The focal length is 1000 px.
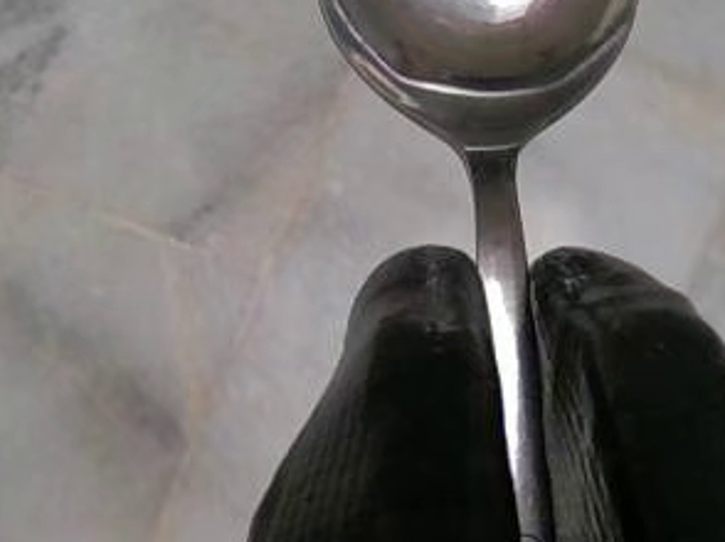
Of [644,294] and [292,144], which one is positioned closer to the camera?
[644,294]

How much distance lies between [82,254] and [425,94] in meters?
0.597

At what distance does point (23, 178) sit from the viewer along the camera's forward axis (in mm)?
689

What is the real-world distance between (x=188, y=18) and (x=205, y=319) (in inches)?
8.36

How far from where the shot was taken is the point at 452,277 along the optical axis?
0.084 m

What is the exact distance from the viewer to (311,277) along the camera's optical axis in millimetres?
668

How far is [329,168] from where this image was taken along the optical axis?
681 millimetres

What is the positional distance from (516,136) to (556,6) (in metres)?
0.015

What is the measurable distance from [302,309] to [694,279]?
0.257 metres

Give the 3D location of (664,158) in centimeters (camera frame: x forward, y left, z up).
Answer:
(67.3, -20.0, 7.4)

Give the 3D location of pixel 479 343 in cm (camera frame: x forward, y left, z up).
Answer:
(7.4, -0.9, -0.5)

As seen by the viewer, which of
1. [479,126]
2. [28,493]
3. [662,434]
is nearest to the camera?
[662,434]

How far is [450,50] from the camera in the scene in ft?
0.366

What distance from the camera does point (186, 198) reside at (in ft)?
2.237

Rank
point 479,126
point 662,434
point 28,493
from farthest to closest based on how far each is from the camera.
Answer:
point 28,493 → point 479,126 → point 662,434

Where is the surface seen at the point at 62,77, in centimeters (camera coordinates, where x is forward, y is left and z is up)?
(70.2, 20.9, 13.4)

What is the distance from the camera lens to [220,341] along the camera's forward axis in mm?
663

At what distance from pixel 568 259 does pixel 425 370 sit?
23 mm

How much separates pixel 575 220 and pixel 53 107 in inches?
14.37

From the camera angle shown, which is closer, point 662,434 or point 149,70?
point 662,434

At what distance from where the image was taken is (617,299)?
0.078 m

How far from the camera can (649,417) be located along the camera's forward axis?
0.066 m
